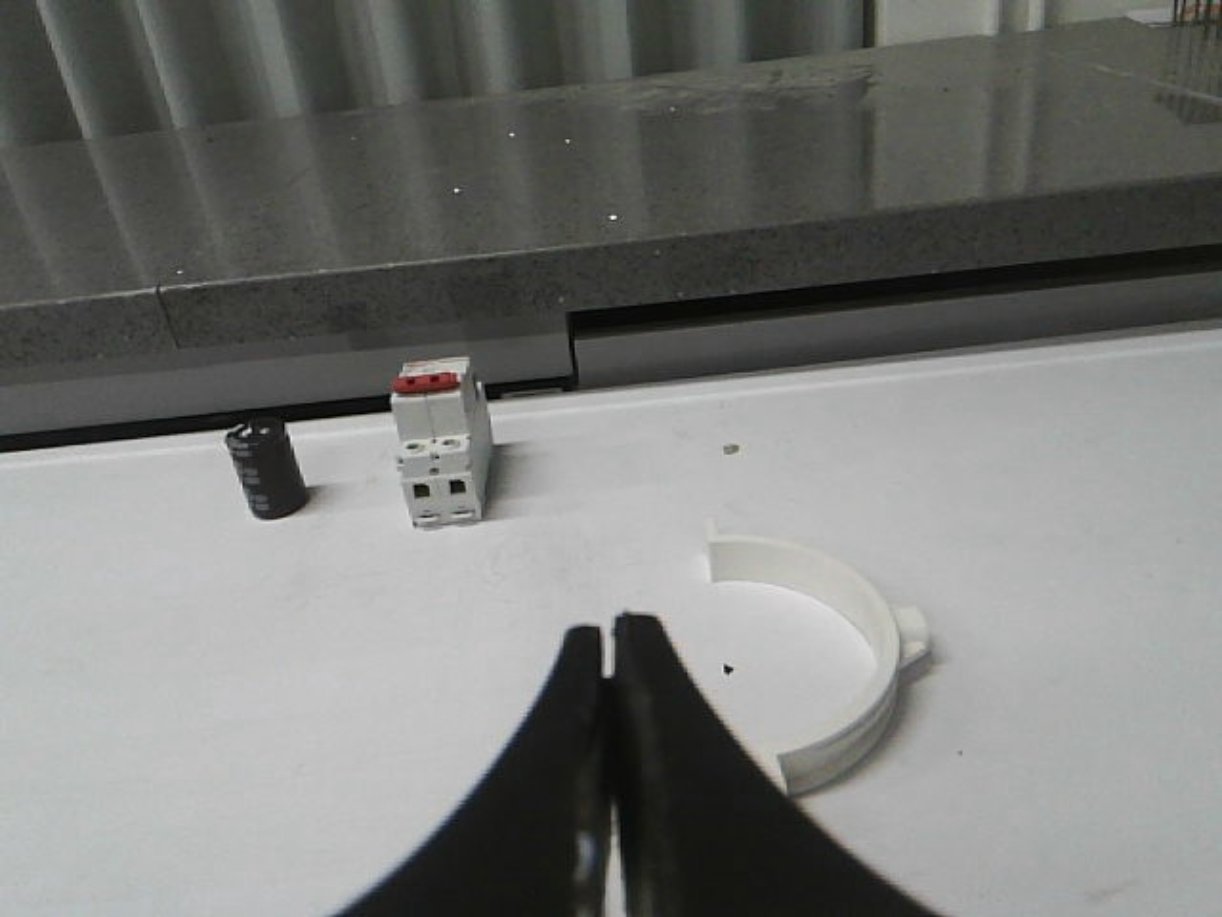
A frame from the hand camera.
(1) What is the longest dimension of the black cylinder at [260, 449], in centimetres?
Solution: 5.2 cm
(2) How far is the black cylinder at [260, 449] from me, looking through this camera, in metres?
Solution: 0.477 m
